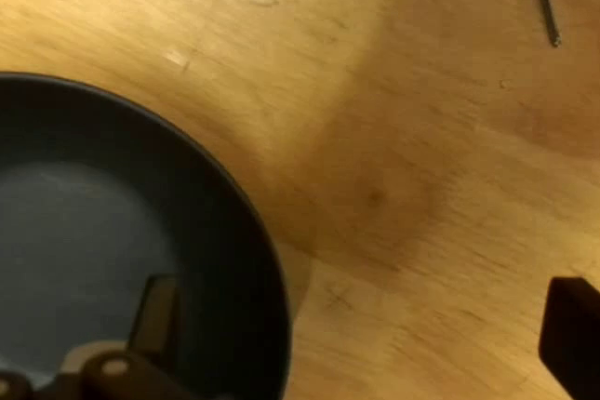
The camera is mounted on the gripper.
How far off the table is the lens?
10.4 inches
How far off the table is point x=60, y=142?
0.7 inches
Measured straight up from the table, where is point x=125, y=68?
0.0 inches
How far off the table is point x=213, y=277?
0.9 inches
